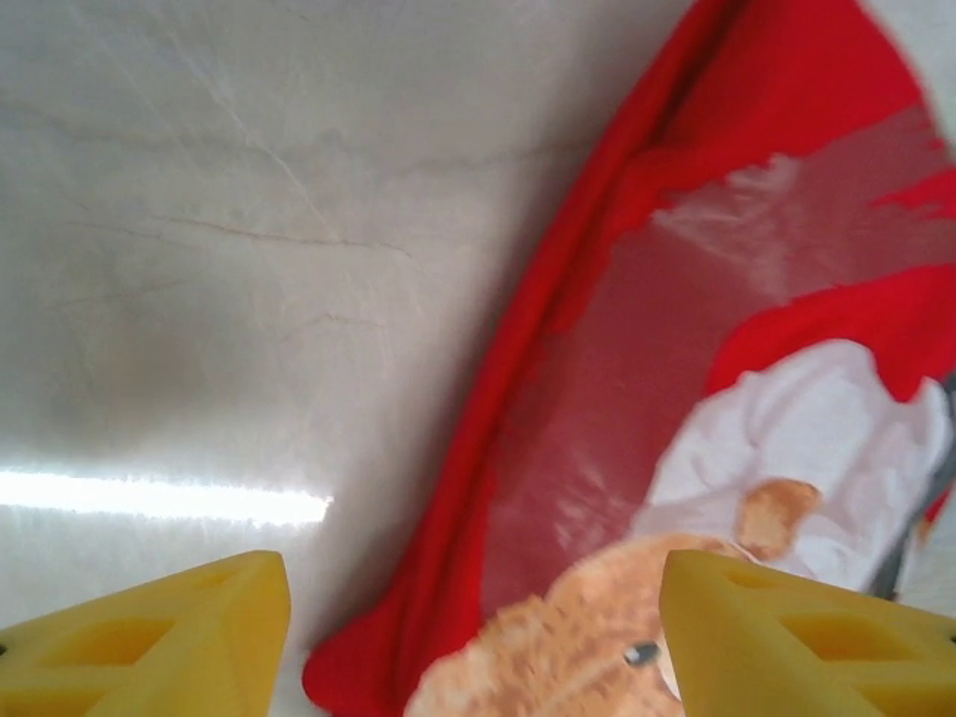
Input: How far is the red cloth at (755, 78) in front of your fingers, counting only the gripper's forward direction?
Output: About 4.8 cm.
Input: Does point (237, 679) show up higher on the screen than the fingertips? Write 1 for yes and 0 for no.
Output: 0.
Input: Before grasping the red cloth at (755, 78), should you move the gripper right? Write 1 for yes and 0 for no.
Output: 1
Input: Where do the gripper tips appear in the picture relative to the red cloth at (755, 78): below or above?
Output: Below.
